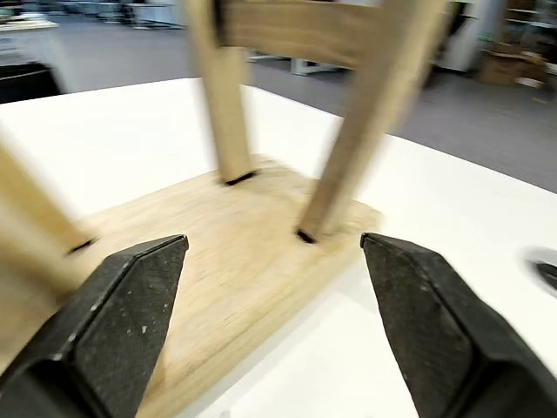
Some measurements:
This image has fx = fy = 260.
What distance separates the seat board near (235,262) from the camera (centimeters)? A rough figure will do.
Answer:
Approx. 17 cm.
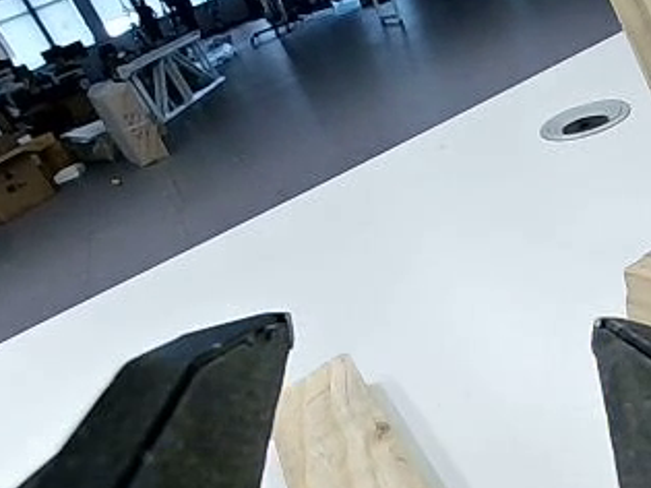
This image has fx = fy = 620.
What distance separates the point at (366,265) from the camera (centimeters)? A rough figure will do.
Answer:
Approx. 33 cm.
